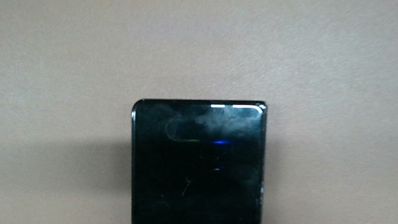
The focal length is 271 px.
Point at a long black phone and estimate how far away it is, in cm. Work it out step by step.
Position in the image: (197, 200)
Edge pixels: (131, 208), (261, 208)
Apparent size = 261 - 131 = 130 px
Real size ≈ 6.6 cm
Distance = focal length · real size / apparent size = 271 · 6.6 / 130 = 13.8 cm
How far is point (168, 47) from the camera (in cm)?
14.9
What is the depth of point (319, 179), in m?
0.15
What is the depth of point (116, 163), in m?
0.16
